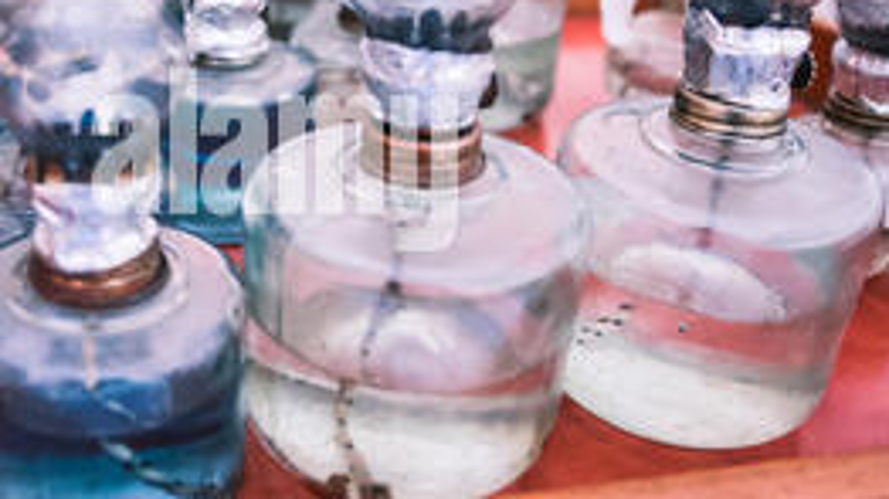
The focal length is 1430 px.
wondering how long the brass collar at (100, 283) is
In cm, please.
3.7

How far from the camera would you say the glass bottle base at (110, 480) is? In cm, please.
39.9

